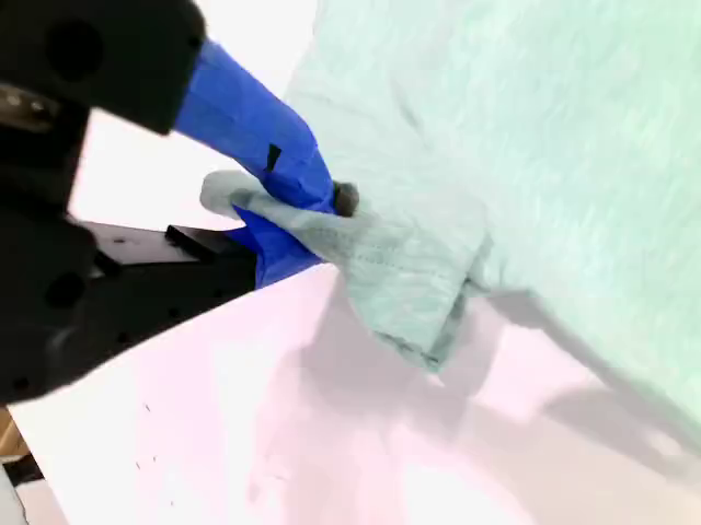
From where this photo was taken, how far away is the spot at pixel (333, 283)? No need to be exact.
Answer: Along the camera's viewing axis, the spot at pixel (333, 283) is 5 inches out.
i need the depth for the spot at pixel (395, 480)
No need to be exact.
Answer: From the lens, the spot at pixel (395, 480) is about 5 inches away.
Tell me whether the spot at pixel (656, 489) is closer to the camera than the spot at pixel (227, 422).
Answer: Yes.
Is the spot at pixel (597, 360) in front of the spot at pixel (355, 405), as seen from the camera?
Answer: Yes.
